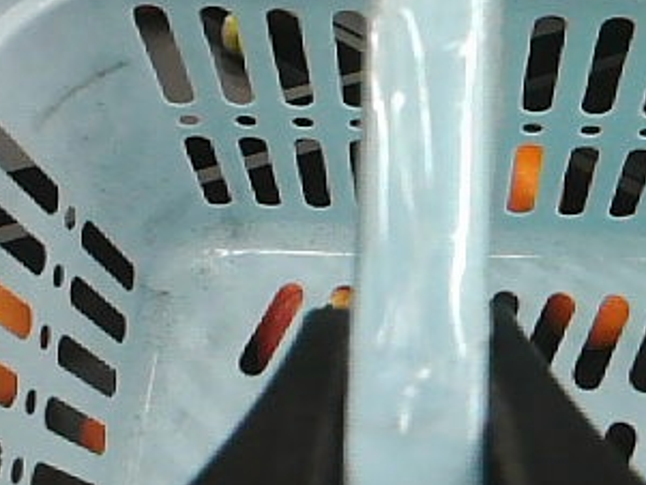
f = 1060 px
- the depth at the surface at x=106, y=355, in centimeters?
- 32.6 cm
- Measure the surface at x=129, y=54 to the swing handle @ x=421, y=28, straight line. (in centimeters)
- 18.0 cm
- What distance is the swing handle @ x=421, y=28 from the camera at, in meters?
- 0.107 m
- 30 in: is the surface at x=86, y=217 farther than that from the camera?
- nope
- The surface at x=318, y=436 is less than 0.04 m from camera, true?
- nope
